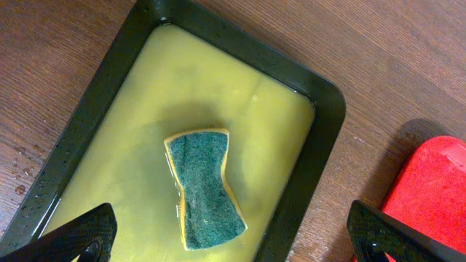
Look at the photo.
hmm, the green sponge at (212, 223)... left of my hand or right? Answer: left
Up or down relative to the camera picture to get the arm pointing at the green sponge? Answer: down
